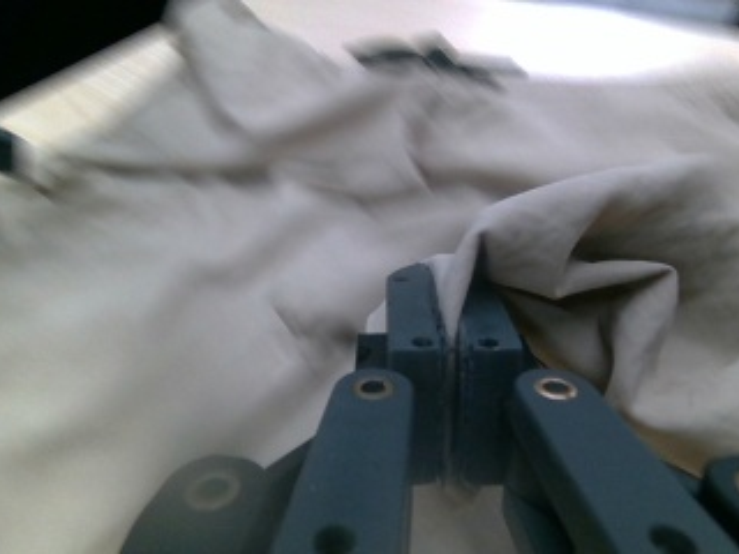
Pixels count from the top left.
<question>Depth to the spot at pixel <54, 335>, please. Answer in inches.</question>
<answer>10.3 in</answer>
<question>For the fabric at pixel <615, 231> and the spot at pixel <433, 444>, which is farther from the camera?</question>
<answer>the fabric at pixel <615, 231></answer>
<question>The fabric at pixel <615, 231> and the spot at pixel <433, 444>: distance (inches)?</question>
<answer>3.8 in</answer>
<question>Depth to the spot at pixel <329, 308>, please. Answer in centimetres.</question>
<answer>24.2 cm</answer>
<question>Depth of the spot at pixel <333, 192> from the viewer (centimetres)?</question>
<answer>30.7 cm</answer>
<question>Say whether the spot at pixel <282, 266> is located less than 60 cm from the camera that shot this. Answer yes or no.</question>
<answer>yes</answer>
